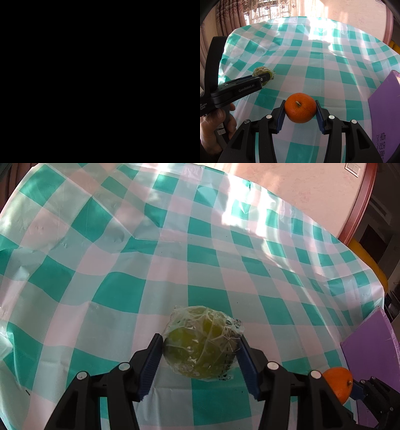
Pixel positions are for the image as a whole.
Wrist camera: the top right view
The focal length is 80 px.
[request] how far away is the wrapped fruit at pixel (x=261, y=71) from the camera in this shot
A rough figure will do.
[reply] Around 16 centimeters
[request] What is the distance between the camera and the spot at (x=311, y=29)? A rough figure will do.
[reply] Around 38 centimeters
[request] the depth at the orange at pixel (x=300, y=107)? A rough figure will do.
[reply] Around 9 centimeters
